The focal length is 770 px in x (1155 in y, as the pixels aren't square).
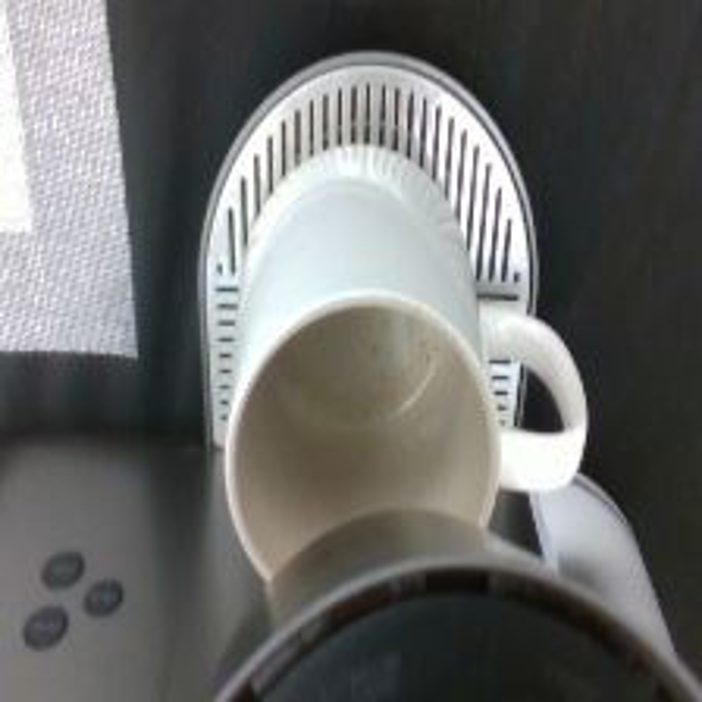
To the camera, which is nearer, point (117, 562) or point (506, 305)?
point (117, 562)

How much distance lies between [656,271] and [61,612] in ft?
0.914

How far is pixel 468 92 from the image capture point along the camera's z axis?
0.334 meters

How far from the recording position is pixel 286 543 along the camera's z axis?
0.292 meters

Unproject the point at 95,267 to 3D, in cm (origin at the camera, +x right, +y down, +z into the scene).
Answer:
(-12.3, -2.6, 35.8)

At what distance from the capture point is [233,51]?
1.071 feet

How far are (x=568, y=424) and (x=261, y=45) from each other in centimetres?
16.3

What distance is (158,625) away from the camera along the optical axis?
298mm

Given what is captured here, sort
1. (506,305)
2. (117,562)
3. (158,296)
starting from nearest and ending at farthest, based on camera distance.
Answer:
(117,562)
(506,305)
(158,296)

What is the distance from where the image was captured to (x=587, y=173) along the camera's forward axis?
0.348 m

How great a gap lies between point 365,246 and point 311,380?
89mm

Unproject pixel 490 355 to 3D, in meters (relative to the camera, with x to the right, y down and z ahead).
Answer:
(0.054, 0.001, 0.326)

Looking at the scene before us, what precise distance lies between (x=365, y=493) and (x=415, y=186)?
0.290 ft

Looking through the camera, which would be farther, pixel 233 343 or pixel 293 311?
pixel 233 343

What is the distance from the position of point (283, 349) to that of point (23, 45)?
13.6 cm

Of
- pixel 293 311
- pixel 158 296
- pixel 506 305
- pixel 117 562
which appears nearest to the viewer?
pixel 293 311

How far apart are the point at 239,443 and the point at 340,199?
0.073m

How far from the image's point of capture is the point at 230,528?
1.090ft

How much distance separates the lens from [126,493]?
34.8cm

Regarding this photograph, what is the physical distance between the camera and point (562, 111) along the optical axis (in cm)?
33.9

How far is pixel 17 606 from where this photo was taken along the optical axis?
30.3cm

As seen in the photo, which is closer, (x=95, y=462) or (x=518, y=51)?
(x=518, y=51)

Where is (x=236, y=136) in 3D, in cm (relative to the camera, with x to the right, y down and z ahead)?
(-5.5, -6.3, 33.8)
